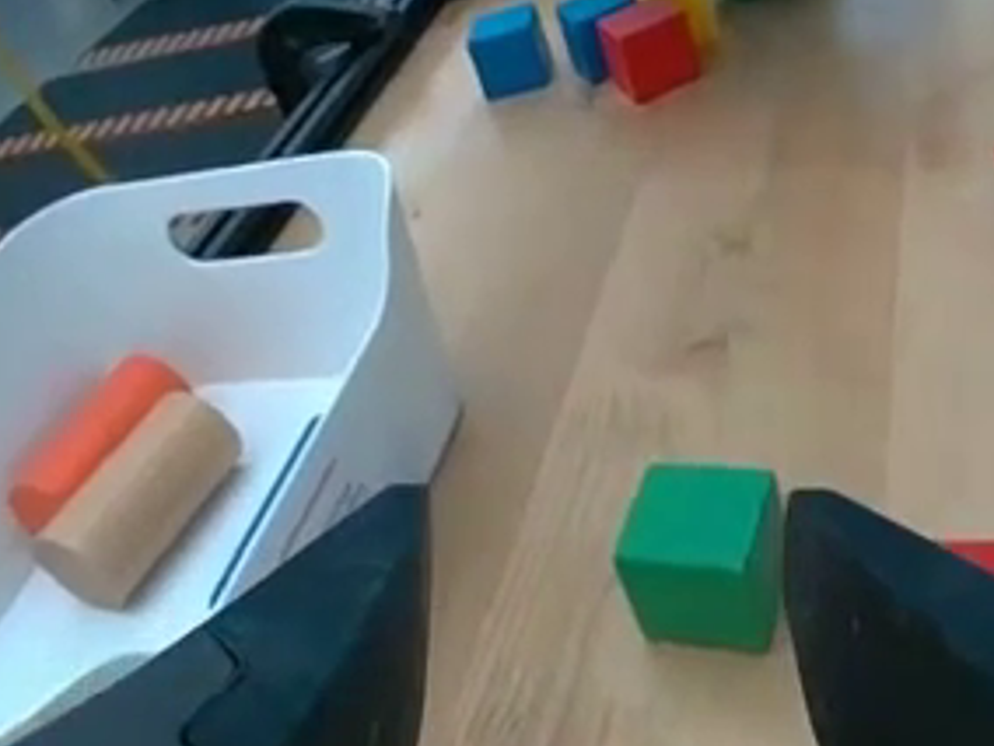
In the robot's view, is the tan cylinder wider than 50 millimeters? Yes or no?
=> no
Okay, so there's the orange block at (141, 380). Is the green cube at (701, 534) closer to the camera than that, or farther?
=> closer
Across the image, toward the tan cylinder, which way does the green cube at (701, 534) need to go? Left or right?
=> left
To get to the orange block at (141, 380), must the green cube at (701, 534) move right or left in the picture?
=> left
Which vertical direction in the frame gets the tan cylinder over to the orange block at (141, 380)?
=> up
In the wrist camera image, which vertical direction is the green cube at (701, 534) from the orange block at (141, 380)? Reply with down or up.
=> down
